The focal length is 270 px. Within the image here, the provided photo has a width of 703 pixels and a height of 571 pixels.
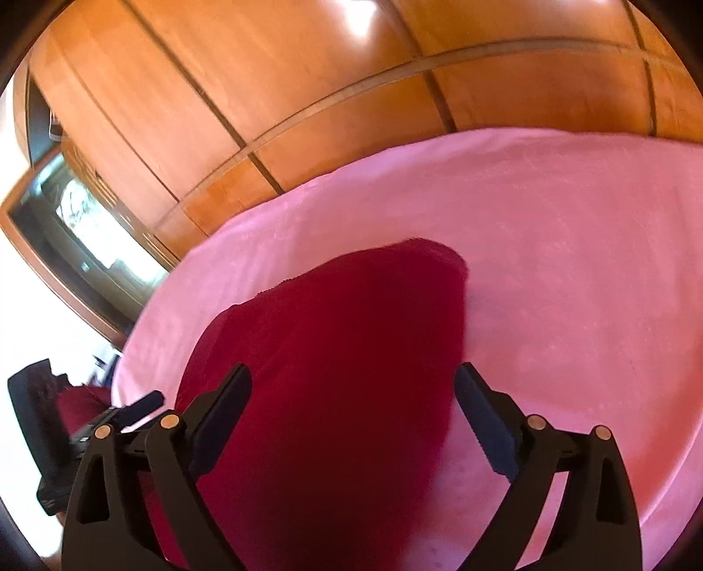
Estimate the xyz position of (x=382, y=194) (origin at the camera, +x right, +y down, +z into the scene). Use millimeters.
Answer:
(41, -131, 340)

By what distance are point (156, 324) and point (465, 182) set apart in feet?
2.167

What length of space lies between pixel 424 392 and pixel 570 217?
198 mm

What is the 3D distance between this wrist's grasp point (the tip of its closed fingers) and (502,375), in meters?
0.095

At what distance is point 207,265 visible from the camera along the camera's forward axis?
0.534 meters

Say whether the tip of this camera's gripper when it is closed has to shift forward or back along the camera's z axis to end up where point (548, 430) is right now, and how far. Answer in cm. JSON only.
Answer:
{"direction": "back", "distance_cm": 6.9}

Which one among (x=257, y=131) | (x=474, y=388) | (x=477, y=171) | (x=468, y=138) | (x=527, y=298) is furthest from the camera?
(x=257, y=131)

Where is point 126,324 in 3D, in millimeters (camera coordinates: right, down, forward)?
(-3036, 417, 2727)

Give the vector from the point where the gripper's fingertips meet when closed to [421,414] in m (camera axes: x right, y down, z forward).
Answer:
(0.039, 0.032, 0.011)

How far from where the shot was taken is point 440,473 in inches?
4.95

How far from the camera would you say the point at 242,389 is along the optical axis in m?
0.101

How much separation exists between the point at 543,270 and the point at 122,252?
4022 mm

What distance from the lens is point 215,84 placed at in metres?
0.372

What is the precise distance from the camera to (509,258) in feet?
0.629

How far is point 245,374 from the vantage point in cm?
10.5

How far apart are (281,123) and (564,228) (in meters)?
0.496

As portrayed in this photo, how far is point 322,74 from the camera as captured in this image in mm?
338

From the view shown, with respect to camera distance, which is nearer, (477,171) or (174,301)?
(477,171)

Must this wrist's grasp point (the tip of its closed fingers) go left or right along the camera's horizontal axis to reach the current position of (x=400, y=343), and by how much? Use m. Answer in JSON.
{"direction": "right", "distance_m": 0.029}

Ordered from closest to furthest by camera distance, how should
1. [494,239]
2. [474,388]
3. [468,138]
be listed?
[474,388] < [494,239] < [468,138]

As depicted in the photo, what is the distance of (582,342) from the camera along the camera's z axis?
4.88 inches

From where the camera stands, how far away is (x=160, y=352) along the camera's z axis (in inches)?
16.89

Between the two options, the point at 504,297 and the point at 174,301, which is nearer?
the point at 504,297

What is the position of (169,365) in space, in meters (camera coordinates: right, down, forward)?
(-0.309, 0.122, 0.376)

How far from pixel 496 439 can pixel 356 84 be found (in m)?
0.472

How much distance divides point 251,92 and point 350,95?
0.197 meters
